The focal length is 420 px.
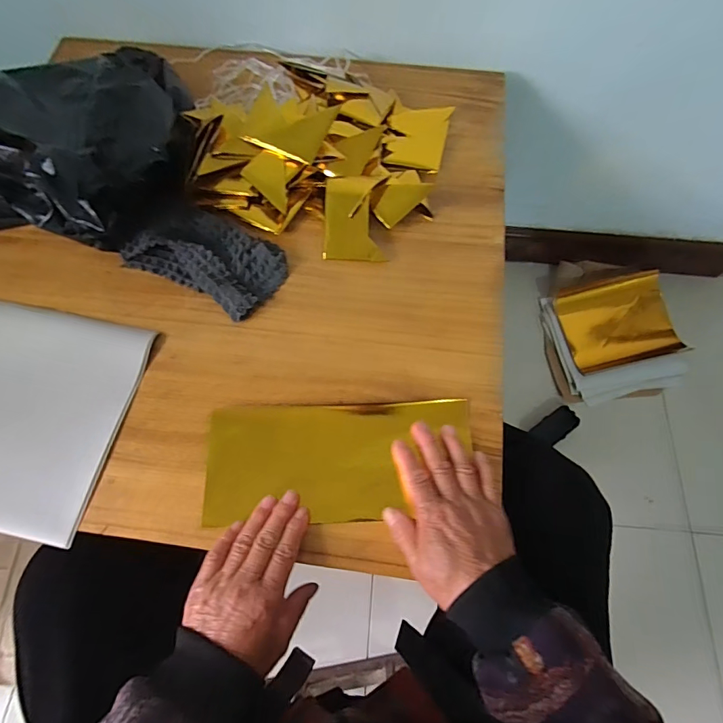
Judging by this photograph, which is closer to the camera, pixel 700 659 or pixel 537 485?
pixel 537 485

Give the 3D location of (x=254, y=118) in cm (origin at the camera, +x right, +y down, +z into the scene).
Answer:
(-12.1, -27.4, 47.6)

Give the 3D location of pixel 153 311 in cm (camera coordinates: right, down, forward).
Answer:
(-22.6, -5.4, 45.8)

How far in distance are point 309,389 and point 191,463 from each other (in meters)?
0.131

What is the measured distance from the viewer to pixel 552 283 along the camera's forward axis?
99.3 centimetres

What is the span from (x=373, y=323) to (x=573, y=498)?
0.278 metres

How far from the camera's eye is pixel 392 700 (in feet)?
1.178

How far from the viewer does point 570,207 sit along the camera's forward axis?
0.880 metres

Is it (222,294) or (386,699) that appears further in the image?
(222,294)

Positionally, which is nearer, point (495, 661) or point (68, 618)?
point (495, 661)

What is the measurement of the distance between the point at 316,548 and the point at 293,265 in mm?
296

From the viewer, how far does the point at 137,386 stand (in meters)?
0.423

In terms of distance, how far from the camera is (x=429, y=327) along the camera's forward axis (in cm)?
45.0

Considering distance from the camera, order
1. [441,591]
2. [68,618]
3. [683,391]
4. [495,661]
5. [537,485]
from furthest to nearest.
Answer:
[683,391] > [537,485] > [68,618] > [441,591] > [495,661]

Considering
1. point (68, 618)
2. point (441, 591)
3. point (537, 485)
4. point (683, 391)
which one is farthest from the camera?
point (683, 391)

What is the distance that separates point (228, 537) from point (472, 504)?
0.692 ft

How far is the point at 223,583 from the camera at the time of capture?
33.3 centimetres

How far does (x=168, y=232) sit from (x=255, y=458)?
0.906ft

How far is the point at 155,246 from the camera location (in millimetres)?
457

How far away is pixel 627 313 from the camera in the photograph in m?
0.950

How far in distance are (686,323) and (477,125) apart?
95.7 cm

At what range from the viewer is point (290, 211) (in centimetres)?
50.0

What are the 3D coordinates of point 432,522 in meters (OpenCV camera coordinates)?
(0.058, 0.132, 0.344)
